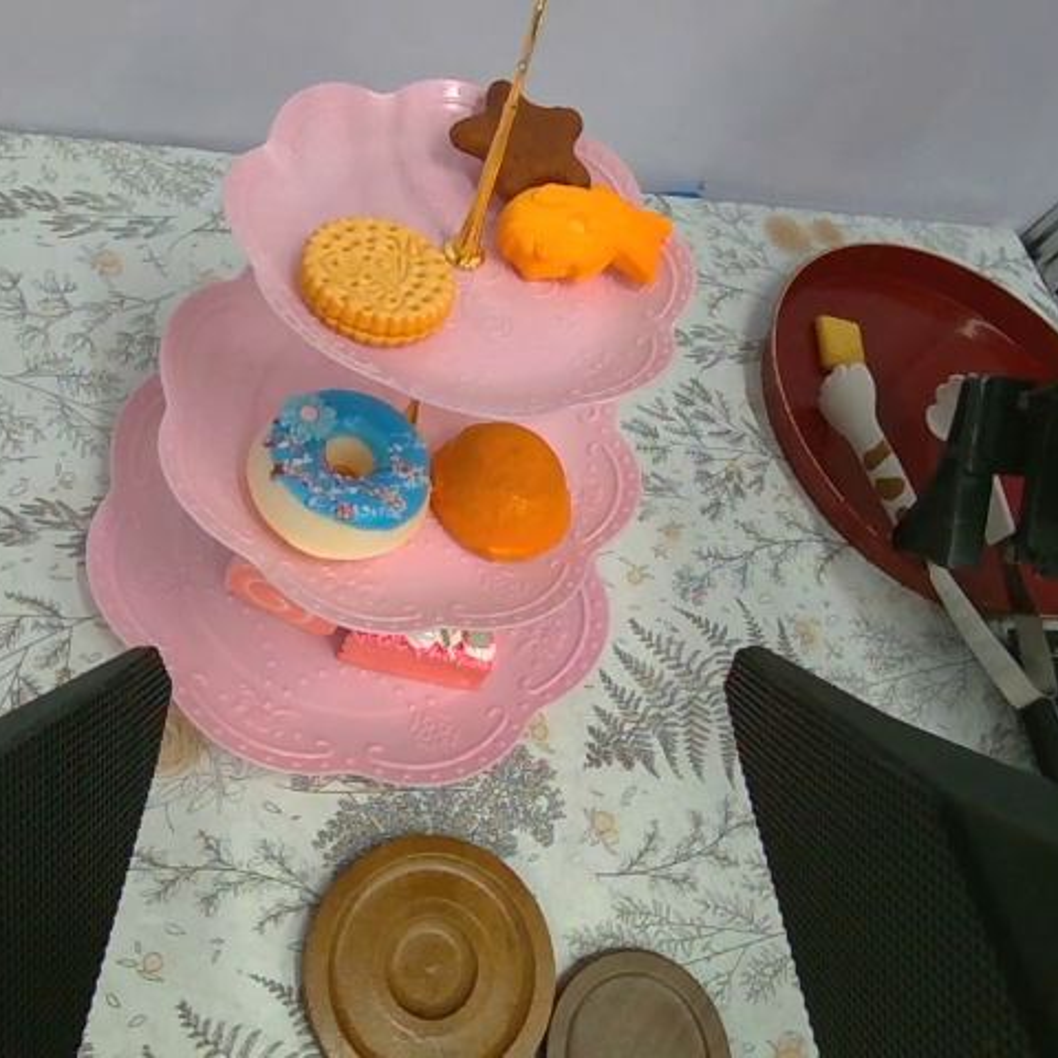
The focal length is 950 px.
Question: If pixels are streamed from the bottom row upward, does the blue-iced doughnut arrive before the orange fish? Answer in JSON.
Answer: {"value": "yes"}

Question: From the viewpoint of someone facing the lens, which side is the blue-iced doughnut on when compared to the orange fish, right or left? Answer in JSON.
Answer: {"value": "right"}

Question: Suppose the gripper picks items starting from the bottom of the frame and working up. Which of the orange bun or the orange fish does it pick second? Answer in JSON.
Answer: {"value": "the orange fish"}

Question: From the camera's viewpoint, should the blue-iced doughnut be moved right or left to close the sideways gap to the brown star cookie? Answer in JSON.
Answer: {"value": "right"}

